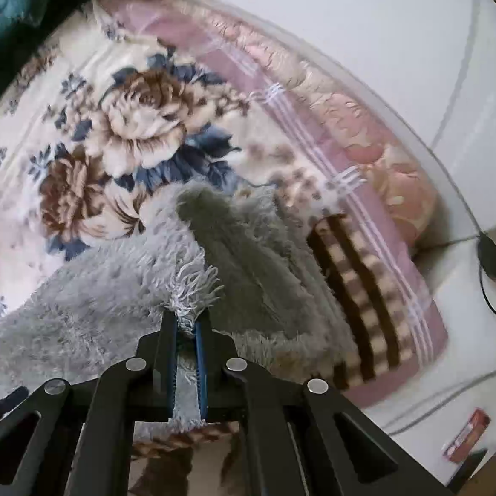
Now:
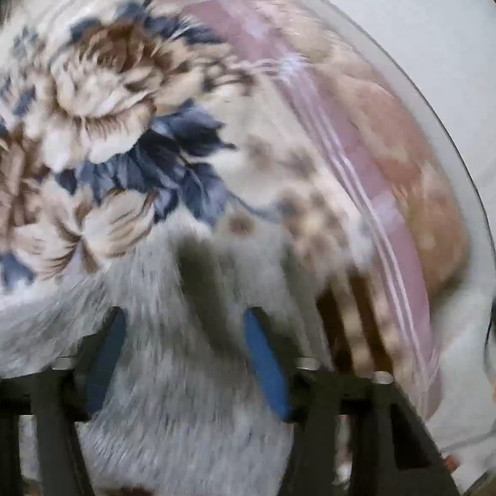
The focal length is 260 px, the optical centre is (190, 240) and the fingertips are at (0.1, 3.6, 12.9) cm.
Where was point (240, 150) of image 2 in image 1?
[243, 150]
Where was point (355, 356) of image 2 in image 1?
[344, 277]
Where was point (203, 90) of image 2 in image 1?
[216, 115]
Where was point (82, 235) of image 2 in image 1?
[139, 217]
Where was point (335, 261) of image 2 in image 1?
[313, 210]
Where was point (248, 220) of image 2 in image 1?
[251, 190]
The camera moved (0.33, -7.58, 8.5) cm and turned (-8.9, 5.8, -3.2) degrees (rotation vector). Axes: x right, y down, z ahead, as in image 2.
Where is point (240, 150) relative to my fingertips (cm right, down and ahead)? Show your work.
Same point in image 1: (243, 150)
Lens distortion: small
Corrected for the turn = (243, 150) rotated by (8.9, -5.8, 3.2) degrees = (225, 106)
Shift in y = 106 - 150 = -44 px
Pixels from centre = 106 - 240 = -134 px
Depth = (focal length * move down - pixels from centre * move ahead) / shift = (260 * (-7.58) - (-134) * 8.5) / (-44) = (-1970.8 - (-1139)) / (-44) = -831.8 / (-44) = 18.9 cm
Right of the camera ≈ 3.8 cm
Down from the camera ≈ -6.9 cm
From the fingertips = (right, down, depth) - fingertips = (3.8, -6.9, 18.9) - (0.1, 3.6, 12.9) = (3.7, -10.5, 6.0) cm
Would the fingertips close on that exact spot? no
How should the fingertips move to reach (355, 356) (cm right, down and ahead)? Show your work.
Same point in image 1: (344, 277)
Lens distortion: too large to triangulate
Depth by eye ≈ 14.9 cm
Right of the camera ≈ 12.1 cm
Down from the camera ≈ 8.5 cm
From the fingertips = (right, down, depth) - fingertips = (12.1, 8.5, 14.9) - (0.1, 3.6, 12.9) = (12.0, 4.9, 2.0) cm
Would the fingertips close on that exact spot? no
